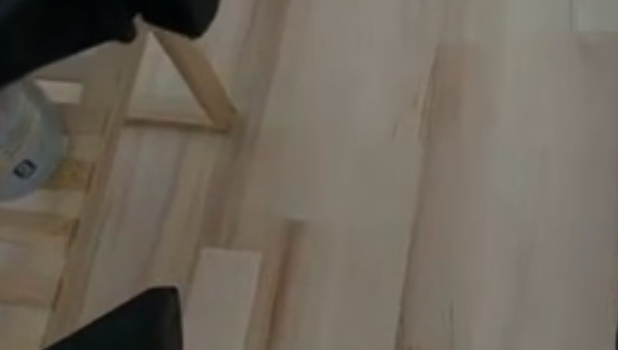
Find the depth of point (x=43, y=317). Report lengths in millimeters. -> 330 millimeters
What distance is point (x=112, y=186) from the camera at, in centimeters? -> 53.7 centimeters
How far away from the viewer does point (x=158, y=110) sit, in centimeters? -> 54.8 centimeters
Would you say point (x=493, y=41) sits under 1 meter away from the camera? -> yes
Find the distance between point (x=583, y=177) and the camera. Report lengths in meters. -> 0.486 meters
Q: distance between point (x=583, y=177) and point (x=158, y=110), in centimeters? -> 29.2 centimeters
